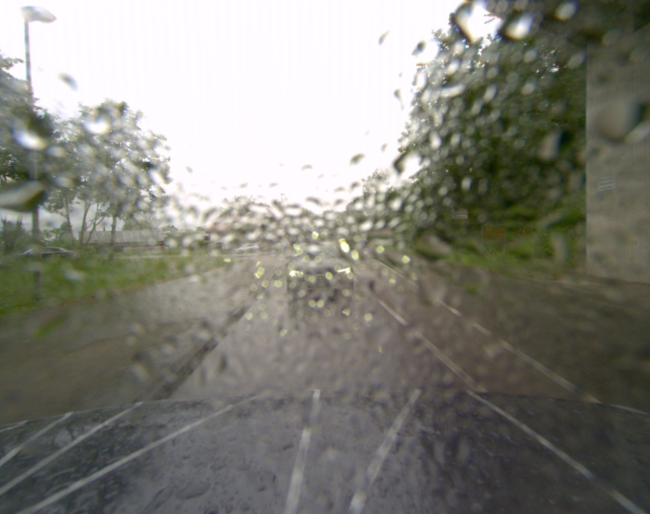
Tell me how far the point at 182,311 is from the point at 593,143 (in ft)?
41.0

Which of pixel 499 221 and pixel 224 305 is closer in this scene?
pixel 224 305

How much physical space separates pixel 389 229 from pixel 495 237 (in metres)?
24.2

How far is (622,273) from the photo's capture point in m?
8.43

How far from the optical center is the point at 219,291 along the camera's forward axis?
9158 millimetres

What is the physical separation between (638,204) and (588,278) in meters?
2.68

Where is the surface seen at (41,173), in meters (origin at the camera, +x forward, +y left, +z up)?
(11.80, 11.71, 3.43)

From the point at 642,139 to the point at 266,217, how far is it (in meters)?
47.1

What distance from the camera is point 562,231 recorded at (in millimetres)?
13120

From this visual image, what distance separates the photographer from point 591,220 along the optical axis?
9.29 m

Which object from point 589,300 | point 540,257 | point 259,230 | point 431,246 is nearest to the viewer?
point 589,300

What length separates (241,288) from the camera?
9.65m

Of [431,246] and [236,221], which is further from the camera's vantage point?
[236,221]

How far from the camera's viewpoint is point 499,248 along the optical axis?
56.8 feet

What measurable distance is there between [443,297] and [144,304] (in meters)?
7.58

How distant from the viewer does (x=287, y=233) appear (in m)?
52.2

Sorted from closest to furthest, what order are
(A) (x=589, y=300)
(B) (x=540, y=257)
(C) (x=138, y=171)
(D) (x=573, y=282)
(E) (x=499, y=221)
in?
(A) (x=589, y=300) < (D) (x=573, y=282) < (B) (x=540, y=257) < (C) (x=138, y=171) < (E) (x=499, y=221)

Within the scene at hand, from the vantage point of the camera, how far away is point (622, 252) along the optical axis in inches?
331

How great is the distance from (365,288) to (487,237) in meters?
7.25

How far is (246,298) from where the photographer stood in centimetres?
799

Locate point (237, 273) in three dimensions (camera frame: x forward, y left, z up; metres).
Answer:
(13.78, 4.07, -0.75)

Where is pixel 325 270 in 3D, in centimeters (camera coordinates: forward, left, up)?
(761, 1, -34)
